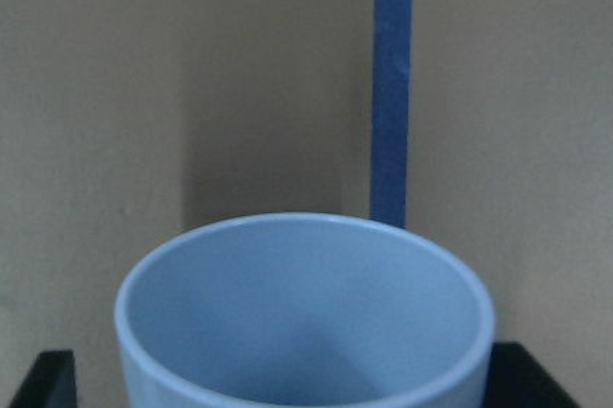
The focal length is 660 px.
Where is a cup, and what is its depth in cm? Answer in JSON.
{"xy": [288, 337], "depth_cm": 17.3}
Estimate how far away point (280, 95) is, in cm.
17.5
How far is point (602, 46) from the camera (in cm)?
17.6
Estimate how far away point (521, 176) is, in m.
0.182
